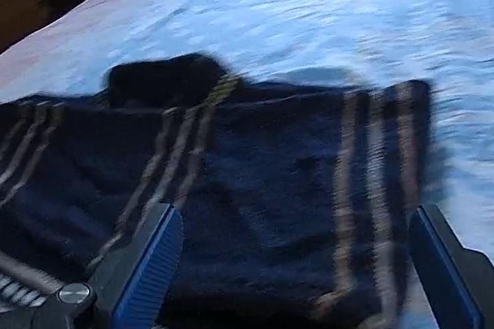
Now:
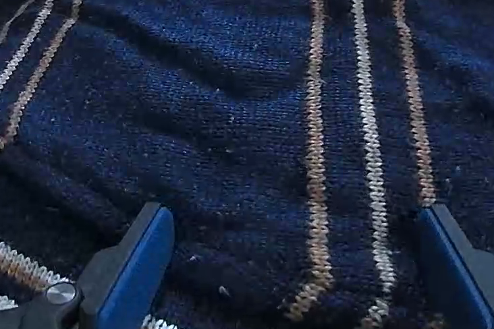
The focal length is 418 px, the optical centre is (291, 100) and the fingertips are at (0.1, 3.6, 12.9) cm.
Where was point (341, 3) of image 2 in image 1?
[171, 141]
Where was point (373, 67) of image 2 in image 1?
[173, 174]
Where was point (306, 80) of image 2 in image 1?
[139, 183]
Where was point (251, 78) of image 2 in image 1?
[117, 185]
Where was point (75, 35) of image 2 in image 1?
[46, 157]
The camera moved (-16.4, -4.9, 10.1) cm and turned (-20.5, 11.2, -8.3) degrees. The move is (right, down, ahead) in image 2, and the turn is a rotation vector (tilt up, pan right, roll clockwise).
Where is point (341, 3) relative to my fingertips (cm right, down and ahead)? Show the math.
In image 1: (171, 141)
Lens distortion: small
With the camera's turn undone = (171, 141) rotated by (20.5, -11.2, 8.3) degrees = (75, -41)
Parallax in x = 75 - 341 = -266 px
Pixels from centre = 75 - 291 = -216 px
Depth = (focal length · move right - pixels from centre · move ahead) / parallax = (418 · (-16.4) - (-216) · 10.1) / (-266) = (-6855.2 - (-2181.6)) / (-266) = -4673.6 / (-266) = 17.6 cm
Right of the camera = (x - centre x) · depth / focal length = (341 - 291) · 17.6 / 418 = 2.1 cm
Down from the camera = (y - centre y) · depth / focal length = (3 - 100) · 17.6 / 418 = -4.1 cm
Offset = (right, down, depth) - fingertips = (2.1, -4.1, 17.6) - (0.1, 3.6, 12.9) = (2.0, -7.7, 4.7) cm
Between the fingers? no
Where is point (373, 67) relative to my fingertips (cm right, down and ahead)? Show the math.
In image 1: (173, 174)
Lens distortion: small
With the camera's turn undone = (173, 174) rotated by (20.5, -11.2, 8.3) degrees = (77, -3)
Parallax in x = 77 - 373 = -296 px
Pixels from centre = 77 - 291 = -214 px
Depth = (focal length · move right - pixels from centre · move ahead) / parallax = (418 · (-16.4) - (-214) · 10.1) / (-296) = (-6855.2 - (-2161.4)) / (-296) = -4693.8 / (-296) = 15.9 cm
Right of the camera = (x - centre x) · depth / focal length = (373 - 291) · 15.9 / 418 = 3.1 cm
Down from the camera = (y - centre y) · depth / focal length = (67 - 100) · 15.9 / 418 = -1.3 cm
Offset = (right, down, depth) - fingertips = (3.1, -1.3, 15.9) - (0.1, 3.6, 12.9) = (3.0, -4.9, 3.0) cm
Between the fingers? no
